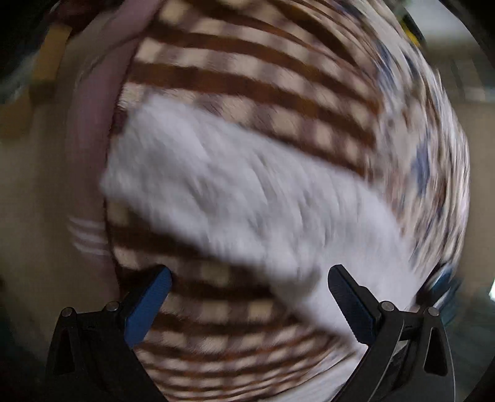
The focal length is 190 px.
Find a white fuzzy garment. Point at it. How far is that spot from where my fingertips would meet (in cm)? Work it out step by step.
Where the fingertips would meet: at (248, 259), depth ≈ 13.1 cm
White fuzzy garment: at (255, 191), depth ≈ 9.4 cm
Forward = object depth - fingertip depth = 9.4 - 13.1 = -3.7 cm
Right of the fingertips ≈ 0.3 cm
Down from the fingertips ≈ -4.4 cm
Straight-line distance = sqrt(forward^2 + right^2 + down^2) = sqrt((-3.7)^2 + 0.3^2 + (-4.4)^2) = 5.8 cm
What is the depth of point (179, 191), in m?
0.085
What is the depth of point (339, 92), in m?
0.106
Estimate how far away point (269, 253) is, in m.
0.104
